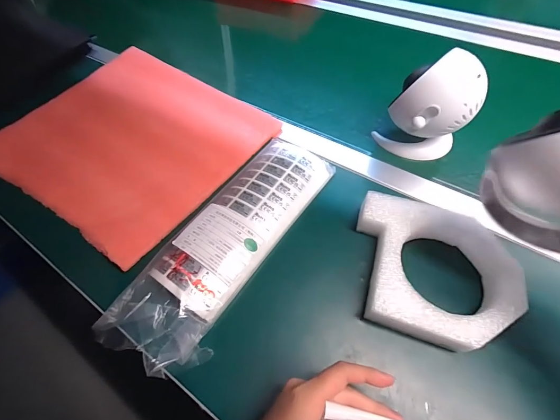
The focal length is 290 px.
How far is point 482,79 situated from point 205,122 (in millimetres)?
394

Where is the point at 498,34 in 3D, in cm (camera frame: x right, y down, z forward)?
(45.8, -37.4, 65.3)

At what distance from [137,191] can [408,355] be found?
38.0 cm

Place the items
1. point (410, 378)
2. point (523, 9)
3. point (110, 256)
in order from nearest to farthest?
point (410, 378) < point (110, 256) < point (523, 9)

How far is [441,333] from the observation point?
11.86 inches

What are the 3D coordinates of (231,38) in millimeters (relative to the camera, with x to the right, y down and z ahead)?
(-179, -620, 1026)

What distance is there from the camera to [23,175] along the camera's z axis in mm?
411

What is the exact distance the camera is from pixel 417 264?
1.172 ft

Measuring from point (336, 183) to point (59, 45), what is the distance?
922 mm

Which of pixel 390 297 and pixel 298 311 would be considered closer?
pixel 390 297

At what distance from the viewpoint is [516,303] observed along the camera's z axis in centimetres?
31.5

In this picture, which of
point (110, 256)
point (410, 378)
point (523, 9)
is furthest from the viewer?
point (523, 9)

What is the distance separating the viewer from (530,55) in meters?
0.620

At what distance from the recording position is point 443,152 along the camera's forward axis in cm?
47.6

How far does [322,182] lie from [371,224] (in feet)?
0.323

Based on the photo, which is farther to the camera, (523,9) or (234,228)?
(523,9)

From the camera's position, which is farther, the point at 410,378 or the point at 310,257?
the point at 310,257

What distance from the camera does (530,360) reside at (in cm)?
33.5

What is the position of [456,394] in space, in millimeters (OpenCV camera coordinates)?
(166, 175, 307)

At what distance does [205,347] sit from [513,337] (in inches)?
12.94

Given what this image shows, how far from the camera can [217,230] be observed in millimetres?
362

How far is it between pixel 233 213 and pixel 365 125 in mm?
278

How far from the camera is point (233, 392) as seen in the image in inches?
12.22
